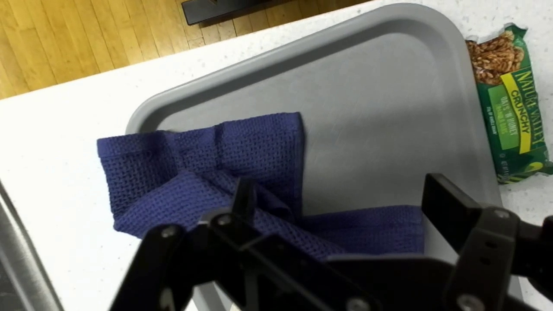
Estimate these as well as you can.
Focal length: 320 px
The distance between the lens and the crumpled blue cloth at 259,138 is 28.3 cm.
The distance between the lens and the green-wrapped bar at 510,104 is 25.0 cm.
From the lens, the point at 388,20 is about 24.6 cm away.
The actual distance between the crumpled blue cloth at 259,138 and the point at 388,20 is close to 14.2 cm.
